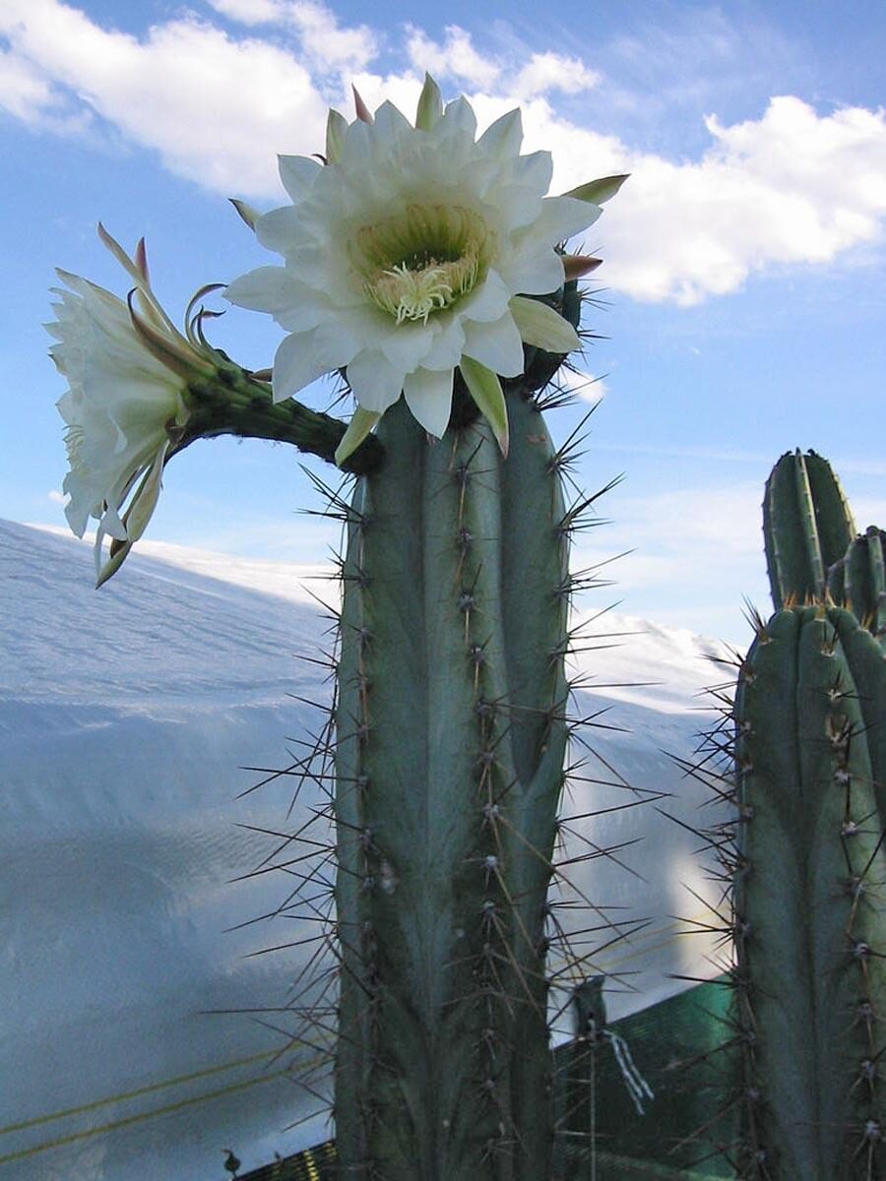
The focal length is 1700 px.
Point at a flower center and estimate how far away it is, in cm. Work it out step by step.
Position in the image: (421, 259)
Edges: (361, 279), (491, 236)
Apparent size = sqrt((491 - 361)**2 + (279 - 236)**2) = 137 px
Physical size ~ 6.7 cm
Depth = focal length * physical size / apparent size = 1700 * 6.7 / 137 = 83.1 cm
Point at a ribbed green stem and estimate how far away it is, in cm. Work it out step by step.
Position in the image: (268, 420)
Edges: (188, 395), (382, 454)
Apparent size = sqrt((382 - 188)**2 + (454 - 395)**2) = 203 px
Physical size ~ 10.3 cm
Depth = focal length * physical size / apparent size = 1700 * 10.3 / 203 = 86.3 cm
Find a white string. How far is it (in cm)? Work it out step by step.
Position in the image: (630, 1071)
Edges: (609, 1029), (644, 1114)
Apparent size = sqrt((644 - 609)**2 + (1114 - 1029)**2) = 92 px
Physical size ~ 7.2 cm
Depth = focal length * physical size / apparent size = 1700 * 7.2 / 92 = 133.0 cm
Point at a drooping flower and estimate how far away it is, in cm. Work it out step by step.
Position in the image: (414, 262)
Edges: (273, 379), (549, 155)
Apparent size = sqrt((549 - 273)**2 + (379 - 155)**2) = 355 px
Physical size ~ 17.1 cm
Depth = focal length * physical size / apparent size = 1700 * 17.1 / 355 = 81.9 cm
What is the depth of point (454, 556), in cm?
87.6
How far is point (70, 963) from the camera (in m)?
0.983
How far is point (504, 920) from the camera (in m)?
0.868
